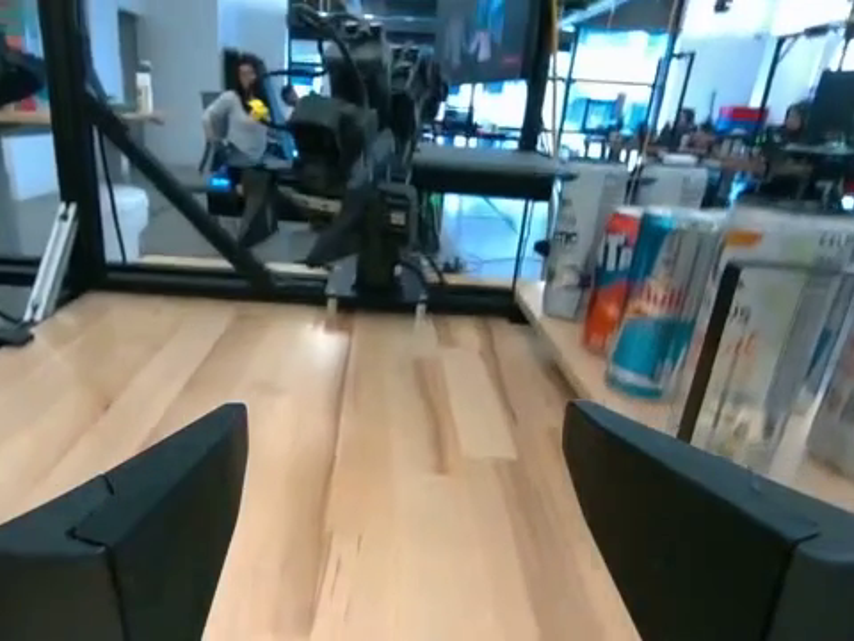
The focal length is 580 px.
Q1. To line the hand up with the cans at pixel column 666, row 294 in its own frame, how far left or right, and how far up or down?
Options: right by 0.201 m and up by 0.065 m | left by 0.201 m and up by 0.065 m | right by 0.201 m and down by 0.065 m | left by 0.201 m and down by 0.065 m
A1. right by 0.201 m and down by 0.065 m

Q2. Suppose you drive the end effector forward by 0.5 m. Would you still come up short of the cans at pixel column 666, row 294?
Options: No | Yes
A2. No

